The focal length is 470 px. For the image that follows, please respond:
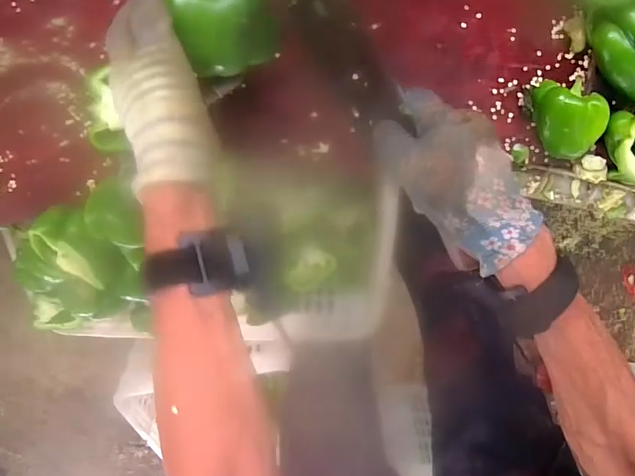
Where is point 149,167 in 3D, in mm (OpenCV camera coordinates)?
(-91, -40, 241)

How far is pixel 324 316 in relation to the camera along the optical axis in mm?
624

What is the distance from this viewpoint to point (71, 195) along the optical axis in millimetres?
428

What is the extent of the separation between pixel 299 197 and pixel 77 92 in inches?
9.67

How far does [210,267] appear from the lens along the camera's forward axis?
0.824ft

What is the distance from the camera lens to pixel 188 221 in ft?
0.81

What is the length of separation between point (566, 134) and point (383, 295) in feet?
0.95

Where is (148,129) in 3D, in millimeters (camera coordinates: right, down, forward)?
(-93, -62, 243)

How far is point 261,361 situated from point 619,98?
602 millimetres

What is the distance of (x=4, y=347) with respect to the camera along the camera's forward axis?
971mm

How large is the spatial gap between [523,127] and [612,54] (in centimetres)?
11.8

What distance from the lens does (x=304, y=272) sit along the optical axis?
58.6 cm

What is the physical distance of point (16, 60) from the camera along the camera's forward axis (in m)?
0.34

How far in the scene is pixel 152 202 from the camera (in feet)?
0.79

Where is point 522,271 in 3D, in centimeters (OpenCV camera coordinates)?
(12.0, 1.8, 25.6)

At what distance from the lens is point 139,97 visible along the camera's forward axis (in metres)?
0.24
